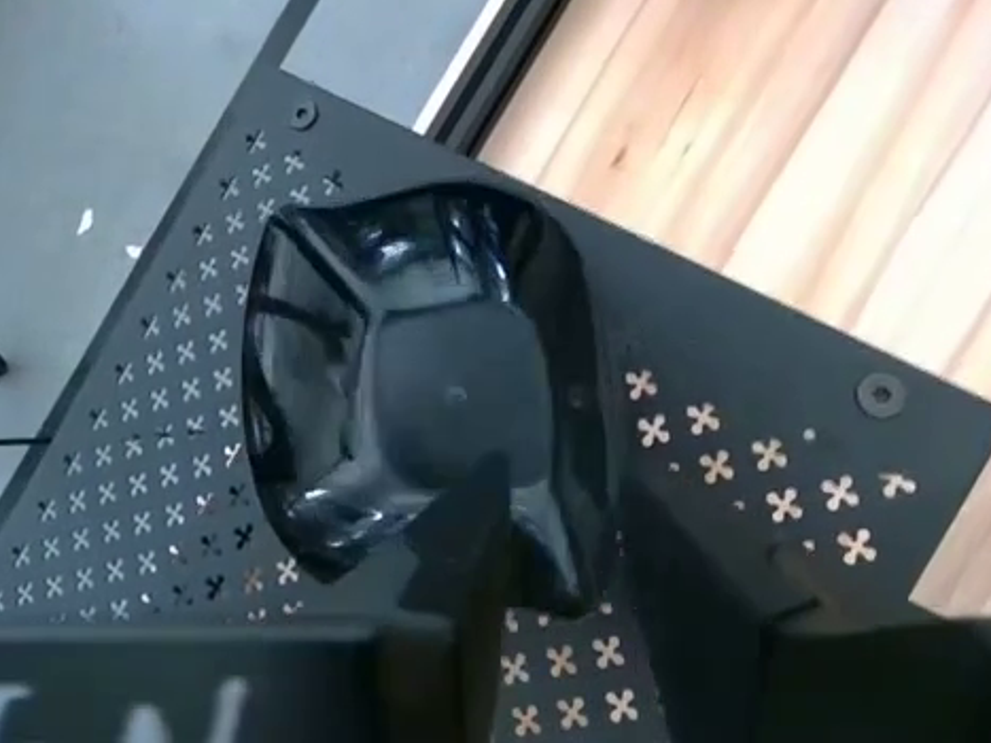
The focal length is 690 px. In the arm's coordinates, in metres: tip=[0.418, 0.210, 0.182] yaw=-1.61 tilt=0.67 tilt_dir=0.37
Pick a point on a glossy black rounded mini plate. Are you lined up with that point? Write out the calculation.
Glossy black rounded mini plate: pixel (419, 383)
Where the gripper would land if it went straight down: (589, 494)
Gap right in the picture: about -0.040 m
Gap up in the picture: about 0.026 m
Picture right, in the arm's axes = (cos(yaw), sin(yaw)) = (cos(-1.61), sin(-1.61)) = (-0.039, -0.999)
Picture up, in the arm's axes = (-sin(yaw), cos(yaw)) = (0.999, -0.039)
Move = gap right * picture right + gap up * picture up = -0.040 * (-0.039, -0.999) + 0.026 * (0.999, -0.039) = (0.028, 0.039) m
New position = tip + move = (0.418, 0.210) + (0.028, 0.039) = (0.446, 0.249) m
Length of the move = sqrt(0.028^2 + 0.039^2) = 0.048 m
Lined up (within 0.02 m)? 0.048 >= 0.02, so no
